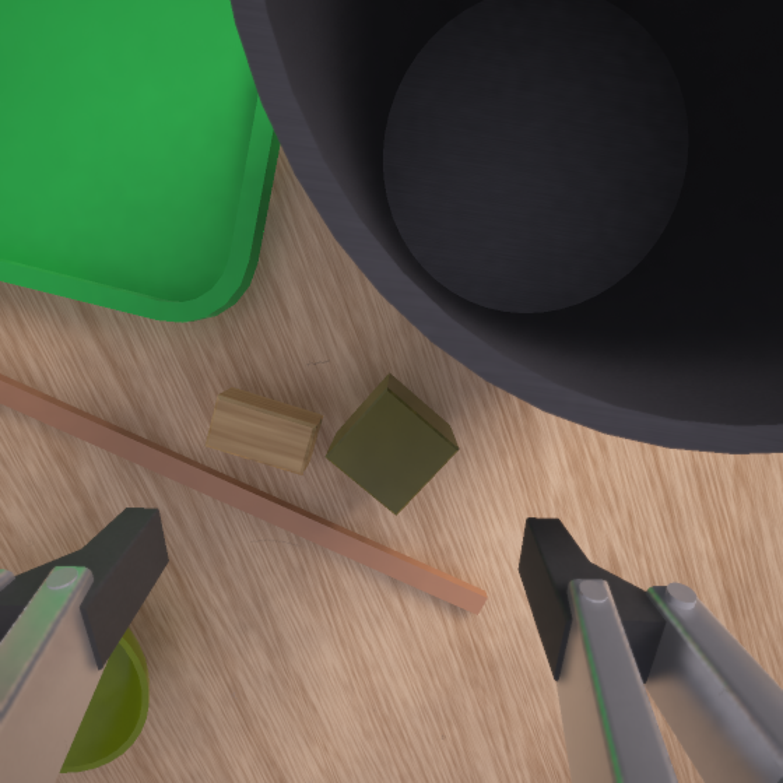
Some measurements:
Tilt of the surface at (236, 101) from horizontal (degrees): 0 deg
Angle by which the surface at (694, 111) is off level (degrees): 79 deg
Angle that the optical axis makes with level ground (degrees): 79 deg
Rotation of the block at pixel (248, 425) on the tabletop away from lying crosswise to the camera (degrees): 17 deg
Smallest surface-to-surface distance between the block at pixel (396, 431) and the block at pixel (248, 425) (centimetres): 0.7 cm
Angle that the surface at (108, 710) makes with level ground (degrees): 45 deg
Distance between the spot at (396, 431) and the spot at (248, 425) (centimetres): 5.9 cm
